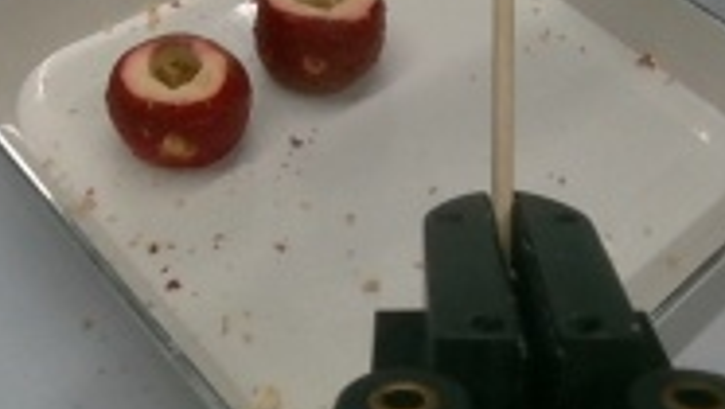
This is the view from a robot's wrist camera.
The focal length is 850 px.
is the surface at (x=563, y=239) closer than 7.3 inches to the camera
yep
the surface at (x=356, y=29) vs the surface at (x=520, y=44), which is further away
the surface at (x=520, y=44)
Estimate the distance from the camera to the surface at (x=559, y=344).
2.8 inches
